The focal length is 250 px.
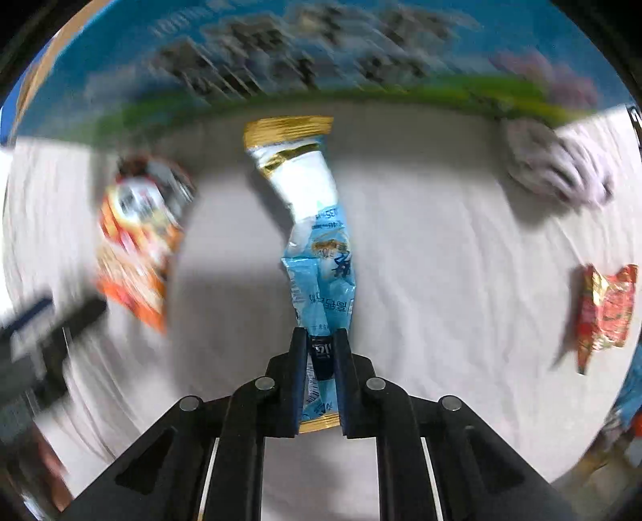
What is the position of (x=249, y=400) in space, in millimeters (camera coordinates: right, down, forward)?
(-21, 39, 63)

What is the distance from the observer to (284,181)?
0.332 ft

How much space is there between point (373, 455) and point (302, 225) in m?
0.14

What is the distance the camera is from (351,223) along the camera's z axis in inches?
4.72

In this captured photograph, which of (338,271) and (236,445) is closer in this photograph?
(236,445)

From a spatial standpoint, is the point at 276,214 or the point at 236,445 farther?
the point at 276,214

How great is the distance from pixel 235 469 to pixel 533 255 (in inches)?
7.01

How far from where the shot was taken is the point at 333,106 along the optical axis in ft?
0.37

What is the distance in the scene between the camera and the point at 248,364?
126 millimetres

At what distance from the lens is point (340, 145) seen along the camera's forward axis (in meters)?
0.12

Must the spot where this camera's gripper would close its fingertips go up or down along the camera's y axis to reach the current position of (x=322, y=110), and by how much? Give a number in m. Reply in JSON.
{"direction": "up", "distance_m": 0.122}

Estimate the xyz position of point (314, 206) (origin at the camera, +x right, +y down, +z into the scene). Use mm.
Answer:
(-3, -26, 105)

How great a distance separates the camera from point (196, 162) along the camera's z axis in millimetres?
120

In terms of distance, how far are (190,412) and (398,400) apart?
6.2 cm

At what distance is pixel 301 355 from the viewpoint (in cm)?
8.9

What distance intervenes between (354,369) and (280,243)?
0.07 metres

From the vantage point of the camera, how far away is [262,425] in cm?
5.7

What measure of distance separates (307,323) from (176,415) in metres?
0.07

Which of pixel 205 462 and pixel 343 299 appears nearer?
pixel 205 462

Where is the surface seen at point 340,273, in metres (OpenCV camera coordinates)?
(0.008, 0.003, 0.106)

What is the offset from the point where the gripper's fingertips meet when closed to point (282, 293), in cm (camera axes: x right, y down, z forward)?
(-2.1, -2.3, -0.6)

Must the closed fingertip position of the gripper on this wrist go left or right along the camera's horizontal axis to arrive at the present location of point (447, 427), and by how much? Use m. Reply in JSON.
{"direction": "right", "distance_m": 0.034}

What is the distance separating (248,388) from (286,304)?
0.193ft

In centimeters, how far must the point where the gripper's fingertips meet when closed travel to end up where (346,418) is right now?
6.9

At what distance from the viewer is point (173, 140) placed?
0.395ft
